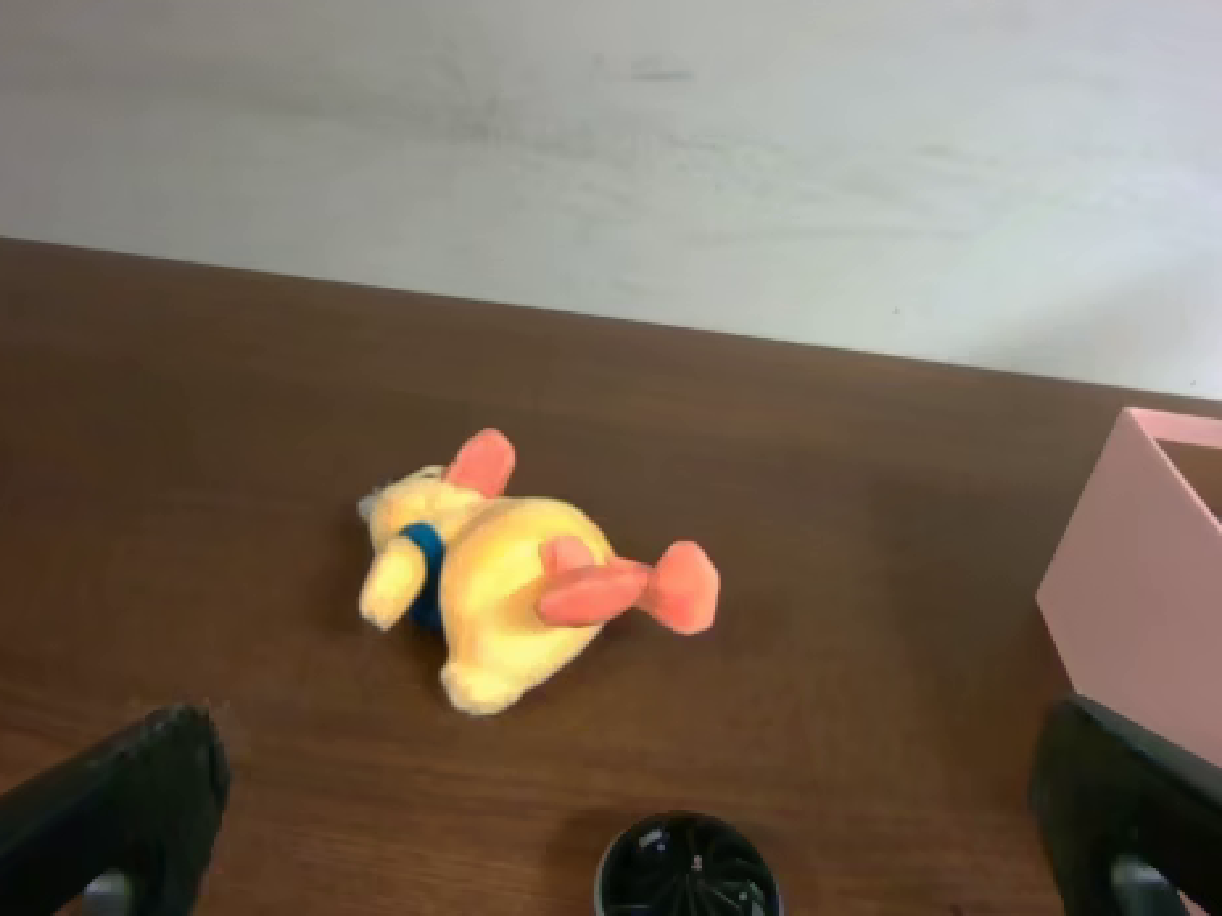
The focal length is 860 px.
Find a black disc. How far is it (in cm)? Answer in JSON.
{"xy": [687, 867], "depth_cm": 24.2}
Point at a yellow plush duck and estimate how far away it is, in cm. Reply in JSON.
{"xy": [500, 568], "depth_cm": 29.9}
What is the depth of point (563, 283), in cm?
62.7
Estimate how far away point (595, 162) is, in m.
0.580
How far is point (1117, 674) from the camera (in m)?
0.323
